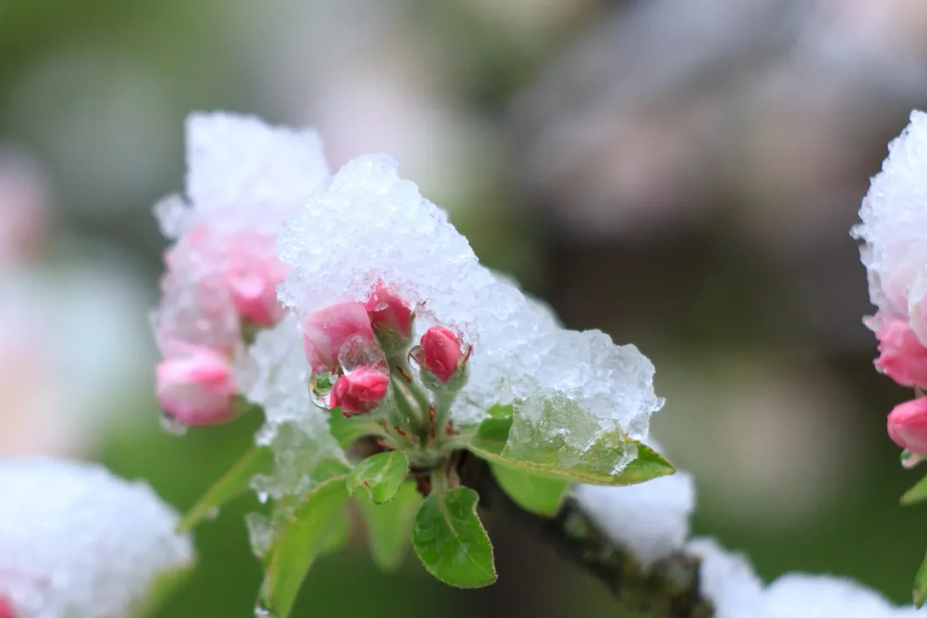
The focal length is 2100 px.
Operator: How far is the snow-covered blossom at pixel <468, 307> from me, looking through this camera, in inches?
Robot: 10.0
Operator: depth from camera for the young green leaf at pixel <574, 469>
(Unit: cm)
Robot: 24.8
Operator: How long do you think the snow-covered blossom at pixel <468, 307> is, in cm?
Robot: 5.0
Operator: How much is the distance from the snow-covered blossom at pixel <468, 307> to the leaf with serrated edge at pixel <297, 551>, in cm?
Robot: 4.3
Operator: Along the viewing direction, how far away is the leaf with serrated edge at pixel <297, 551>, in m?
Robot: 0.275
